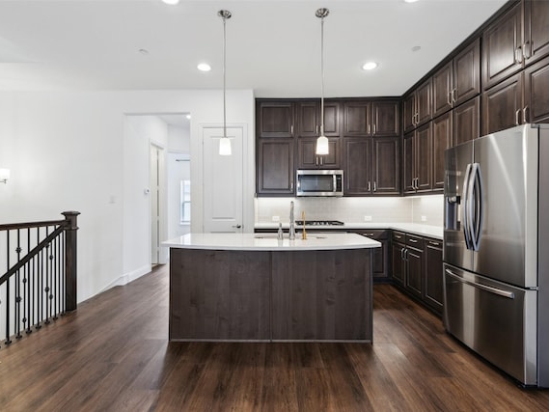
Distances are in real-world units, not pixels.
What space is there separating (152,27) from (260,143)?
228cm

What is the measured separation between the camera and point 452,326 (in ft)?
9.33

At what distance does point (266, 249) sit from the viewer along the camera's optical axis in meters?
2.55

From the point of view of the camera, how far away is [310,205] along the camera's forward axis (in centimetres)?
529

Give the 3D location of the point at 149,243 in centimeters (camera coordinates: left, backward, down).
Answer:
(229, -581, 69)

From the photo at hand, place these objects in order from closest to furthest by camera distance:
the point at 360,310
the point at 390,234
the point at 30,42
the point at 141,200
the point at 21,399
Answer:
the point at 21,399 → the point at 360,310 → the point at 30,42 → the point at 390,234 → the point at 141,200

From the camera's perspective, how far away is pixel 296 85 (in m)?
4.49

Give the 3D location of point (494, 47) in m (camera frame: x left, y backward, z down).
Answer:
(-1.99, -2.88, -1.43)

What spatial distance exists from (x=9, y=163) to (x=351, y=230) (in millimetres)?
5151

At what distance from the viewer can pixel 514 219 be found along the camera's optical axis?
216 centimetres

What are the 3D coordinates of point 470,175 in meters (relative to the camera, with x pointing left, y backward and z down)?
(-1.57, -2.56, -0.25)

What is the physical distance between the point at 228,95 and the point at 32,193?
3271 millimetres

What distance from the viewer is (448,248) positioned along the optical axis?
9.57 ft

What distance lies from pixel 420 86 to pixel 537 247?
3008 mm

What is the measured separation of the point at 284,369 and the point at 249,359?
0.31m

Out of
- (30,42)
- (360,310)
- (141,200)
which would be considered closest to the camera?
(360,310)

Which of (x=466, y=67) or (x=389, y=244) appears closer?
(x=466, y=67)

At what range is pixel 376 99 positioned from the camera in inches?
198

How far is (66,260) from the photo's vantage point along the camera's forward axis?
3.73 metres

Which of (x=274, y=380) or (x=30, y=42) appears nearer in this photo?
(x=274, y=380)

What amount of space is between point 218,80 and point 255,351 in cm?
344

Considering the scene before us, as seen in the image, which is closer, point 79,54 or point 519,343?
point 519,343

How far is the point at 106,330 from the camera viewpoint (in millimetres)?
3142
